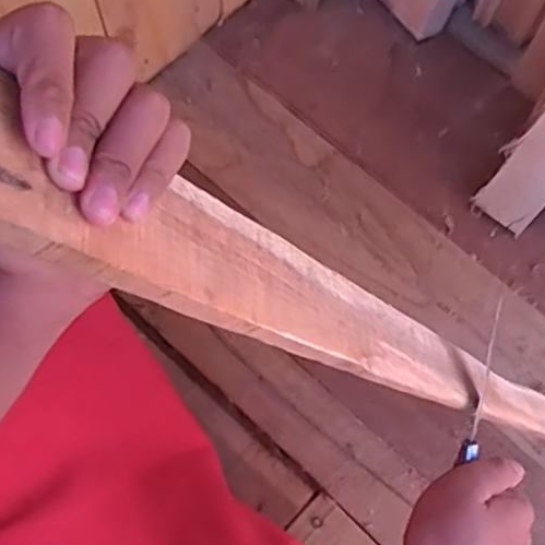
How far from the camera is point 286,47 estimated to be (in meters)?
0.762

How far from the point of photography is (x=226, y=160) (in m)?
0.711

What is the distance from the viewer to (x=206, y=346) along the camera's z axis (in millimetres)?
628

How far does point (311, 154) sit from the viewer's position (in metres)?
0.730

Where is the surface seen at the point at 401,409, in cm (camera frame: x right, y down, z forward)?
(11.6, 12.3, 60.8)

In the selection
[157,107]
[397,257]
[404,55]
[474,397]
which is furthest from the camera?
[404,55]

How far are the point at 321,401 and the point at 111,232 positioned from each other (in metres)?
0.397

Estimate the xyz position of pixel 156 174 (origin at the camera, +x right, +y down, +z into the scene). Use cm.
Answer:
(-4.6, -3.9, 27.6)

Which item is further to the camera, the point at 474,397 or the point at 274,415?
the point at 274,415

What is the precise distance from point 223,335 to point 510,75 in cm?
43.1

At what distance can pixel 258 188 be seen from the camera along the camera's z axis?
70.6cm

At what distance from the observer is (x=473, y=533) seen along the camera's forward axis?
40.0 cm

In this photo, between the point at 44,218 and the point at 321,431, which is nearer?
the point at 44,218

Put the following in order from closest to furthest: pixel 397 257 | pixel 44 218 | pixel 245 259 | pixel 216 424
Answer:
pixel 44 218 → pixel 245 259 → pixel 216 424 → pixel 397 257

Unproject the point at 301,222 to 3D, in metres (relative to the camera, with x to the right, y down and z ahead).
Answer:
(0.029, -0.050, 0.692)

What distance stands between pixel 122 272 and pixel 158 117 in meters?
0.061

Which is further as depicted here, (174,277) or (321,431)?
(321,431)

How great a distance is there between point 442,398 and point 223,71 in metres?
0.470

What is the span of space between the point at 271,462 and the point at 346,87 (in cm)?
40.3

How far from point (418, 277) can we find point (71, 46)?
48.9cm

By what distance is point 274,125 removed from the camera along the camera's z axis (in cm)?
73.4

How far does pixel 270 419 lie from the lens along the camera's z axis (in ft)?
1.984

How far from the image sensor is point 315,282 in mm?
351
